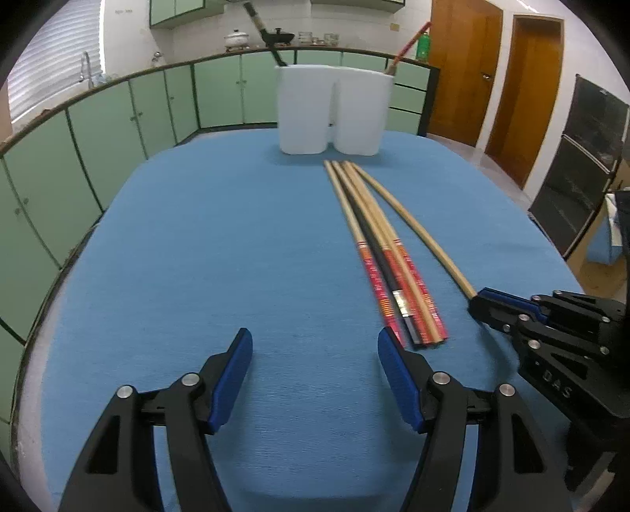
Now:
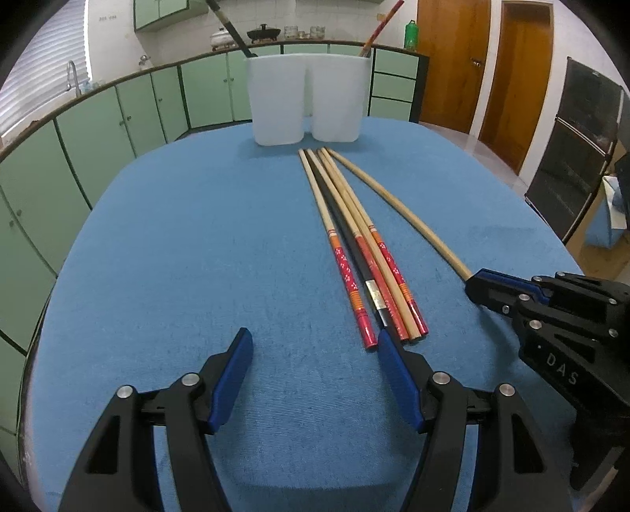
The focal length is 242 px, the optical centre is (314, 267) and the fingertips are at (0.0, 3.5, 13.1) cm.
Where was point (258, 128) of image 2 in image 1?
[284, 136]
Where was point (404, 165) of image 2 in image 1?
[420, 181]
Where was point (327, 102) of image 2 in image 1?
[352, 116]
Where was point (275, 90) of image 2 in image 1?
[304, 101]
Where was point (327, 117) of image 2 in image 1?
[351, 130]
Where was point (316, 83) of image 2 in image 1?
[343, 96]
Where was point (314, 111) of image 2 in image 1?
[338, 123]
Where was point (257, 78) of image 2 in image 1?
[287, 88]
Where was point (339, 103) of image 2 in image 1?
[363, 117]
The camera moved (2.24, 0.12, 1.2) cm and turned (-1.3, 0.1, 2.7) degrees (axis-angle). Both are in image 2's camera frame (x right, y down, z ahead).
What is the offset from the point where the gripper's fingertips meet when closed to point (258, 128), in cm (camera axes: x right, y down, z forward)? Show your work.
In image 1: (284, 136)
Lens distortion: too large to triangulate
Depth ≈ 26.1 cm
Right of the camera ≈ -7.0 cm
Down from the camera ≈ -17.5 cm
Offset = (right, down, depth) - fingertips = (-7.0, -17.5, 26.1) - (0.0, 3.5, 13.1) = (-7.0, -21.0, 13.0) cm
Between the fingers? no
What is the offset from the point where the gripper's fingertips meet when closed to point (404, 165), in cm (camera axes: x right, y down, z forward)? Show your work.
In image 1: (420, 181)
Lens distortion: too large to triangulate
Depth ≈ 25.6 cm
Right of the camera ≈ 10.7 cm
Down from the camera ≈ -12.2 cm
Offset = (right, down, depth) - fingertips = (10.7, -12.2, 25.6) - (0.0, 3.5, 13.1) = (10.7, -15.7, 12.5) cm
Between the fingers? no
